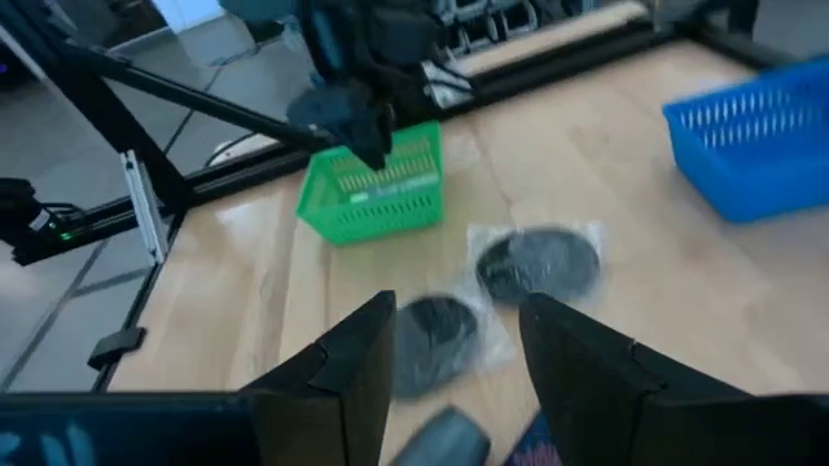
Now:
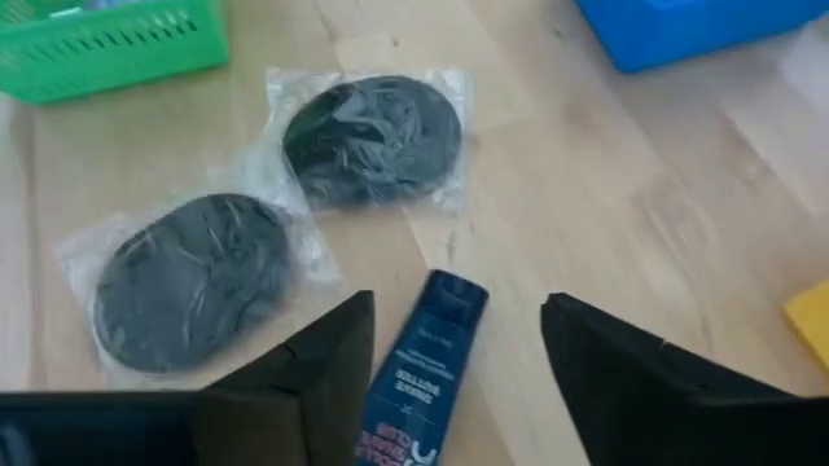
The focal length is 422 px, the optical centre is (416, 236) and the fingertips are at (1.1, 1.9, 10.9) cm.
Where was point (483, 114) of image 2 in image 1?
[616, 251]
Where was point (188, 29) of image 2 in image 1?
[426, 203]
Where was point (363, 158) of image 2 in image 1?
[528, 276]
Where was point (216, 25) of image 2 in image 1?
[441, 200]
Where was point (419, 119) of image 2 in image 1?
[567, 253]
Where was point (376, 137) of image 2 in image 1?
[537, 264]
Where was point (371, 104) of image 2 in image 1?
[534, 244]
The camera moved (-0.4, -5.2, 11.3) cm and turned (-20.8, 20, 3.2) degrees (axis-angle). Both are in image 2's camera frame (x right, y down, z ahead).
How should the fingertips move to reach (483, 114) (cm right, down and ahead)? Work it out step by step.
Same point in image 1: (616, 251)
Lens distortion: small
Without the rotation = (616, 251) rotated by (20.8, -20, -3.2) degrees = (457, 90)
Disparity in x = 457 - 483 = -26 px
Pixels from centre = 457 - 416 = 41 px
Depth = (focal length · move right - pixels from centre · move ahead) / disparity = (422 · (-0.4) - 41 · 11.3) / (-26) = (-168.8 - 463.3) / (-26) = -632.1 / (-26) = 24.3 cm
Right of the camera = (x - centre x) · depth / focal length = (483 - 416) · 24.3 / 422 = 3.9 cm
Down from the camera = (y - centre y) · depth / focal length = (114 - 236) · 24.3 / 422 = -7.0 cm
From the fingertips = (right, down, depth) - fingertips = (3.9, -7.0, 24.3) - (1.1, 1.9, 10.9) = (2.8, -8.9, 13.4) cm
Would closing now pinch that exact spot? no
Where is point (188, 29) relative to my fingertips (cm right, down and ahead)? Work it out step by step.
Same point in image 1: (426, 203)
Lens distortion: small
Without the rotation = (426, 203) rotated by (20.8, -20, -3.2) degrees = (258, 32)
Disparity in x = 258 - 188 = 70 px
Pixels from centre = 258 - 416 = -158 px
Depth = (focal length · move right - pixels from centre · move ahead) / disparity = (422 · (-0.4) - (-158) · 11.3) / 70 = (-168.8 - (-1785.4)) / 70 = 1616.6 / 70 = 23.1 cm
Right of the camera ≈ -12.7 cm
Down from the camera ≈ -11.5 cm
From the fingertips = (right, down, depth) - fingertips = (-12.7, -11.5, 23.1) - (1.1, 1.9, 10.9) = (-13.8, -13.4, 12.2) cm
Would closing now pinch that exact spot? no
